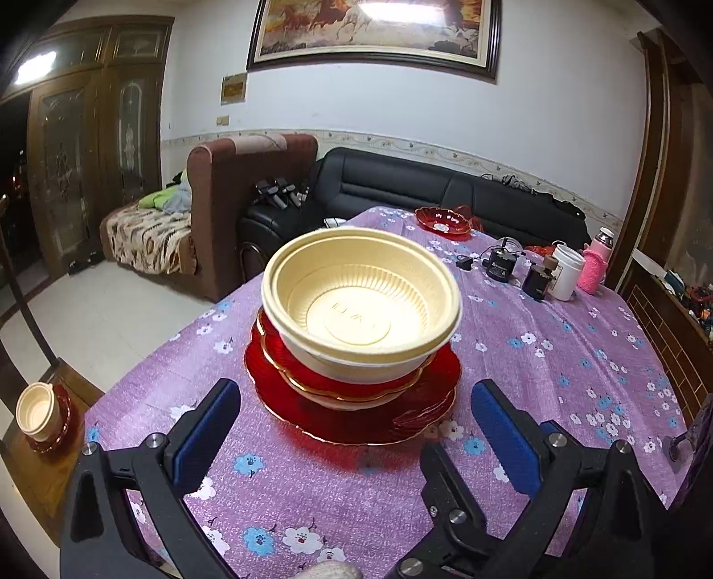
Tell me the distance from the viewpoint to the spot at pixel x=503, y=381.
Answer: From where the picture was taken, the spot at pixel x=503, y=381 is about 29.3 centimetres away.
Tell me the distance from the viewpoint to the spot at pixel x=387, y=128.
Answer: From where the picture was taken, the spot at pixel x=387, y=128 is about 156.8 centimetres away.
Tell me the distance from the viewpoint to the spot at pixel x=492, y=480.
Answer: From where the picture was taken, the spot at pixel x=492, y=480 is about 18.7 centimetres away.
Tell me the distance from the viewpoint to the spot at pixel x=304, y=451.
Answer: From where the picture was taken, the spot at pixel x=304, y=451 is about 19.9 centimetres away.
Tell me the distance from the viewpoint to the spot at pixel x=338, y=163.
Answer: From where the picture was taken, the spot at pixel x=338, y=163 is about 158.2 centimetres away.
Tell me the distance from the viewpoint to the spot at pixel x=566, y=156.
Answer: From where the picture was taken, the spot at pixel x=566, y=156 is about 120.4 centimetres away.
